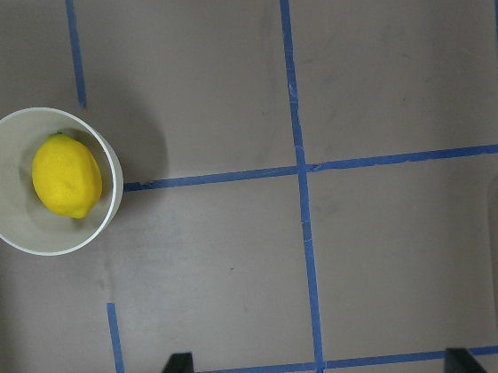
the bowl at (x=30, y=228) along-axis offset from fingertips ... 30 centimetres
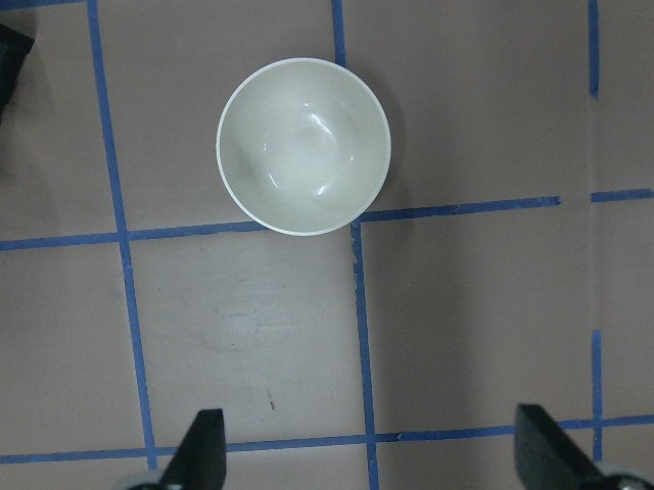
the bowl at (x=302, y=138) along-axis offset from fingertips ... 34 centimetres
